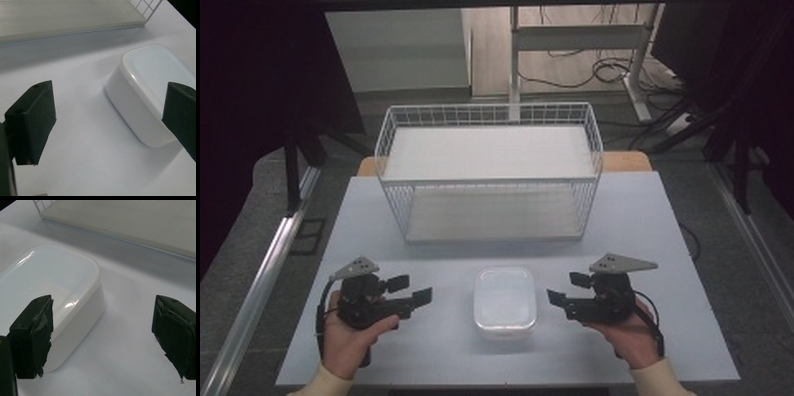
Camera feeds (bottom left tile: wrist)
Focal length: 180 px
Relative to the camera, pixel 7,282 sits at a depth of 19.0 cm.
From the viewpoint of this photo, the container @ 50,277 is 18.0 cm away.
The depth of pixel 60,251 exceeds that of pixel 3,308 by 3.0 cm.
